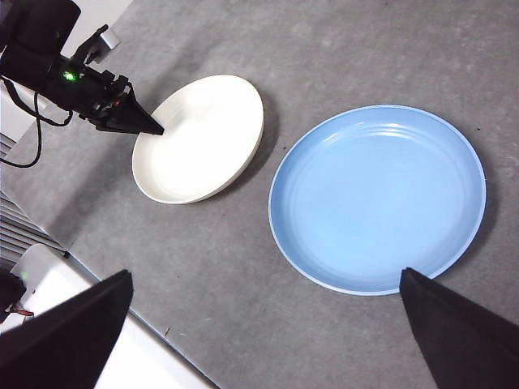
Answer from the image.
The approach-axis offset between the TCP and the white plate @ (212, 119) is 0.41 m.
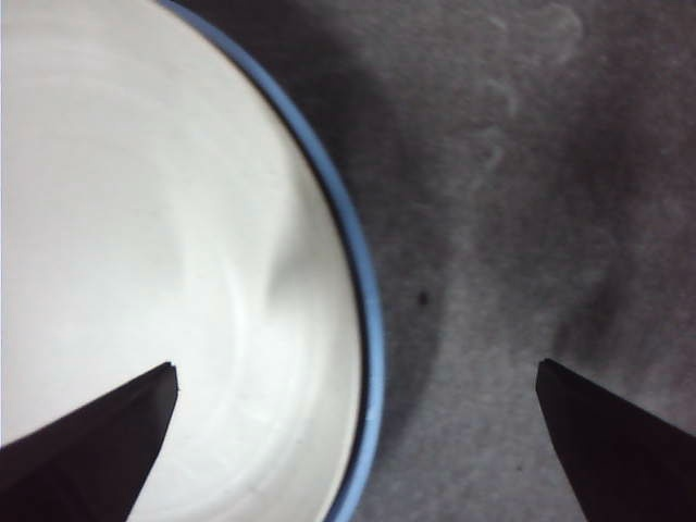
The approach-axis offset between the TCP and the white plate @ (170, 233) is 0.05 m.
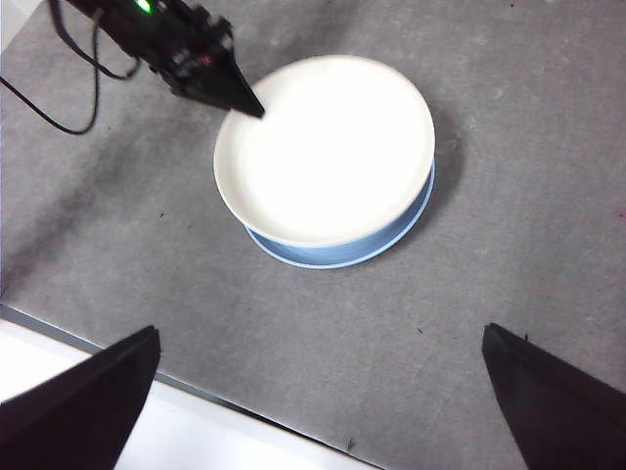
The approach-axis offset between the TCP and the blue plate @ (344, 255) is 0.26 m.
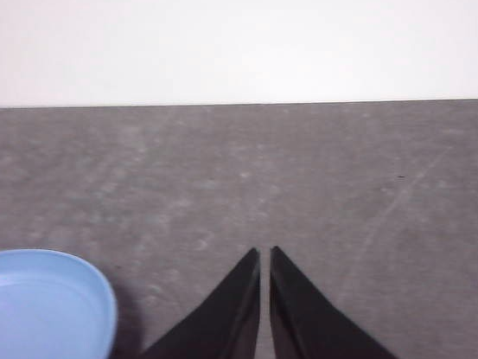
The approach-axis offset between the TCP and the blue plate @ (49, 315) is 0.12 m.
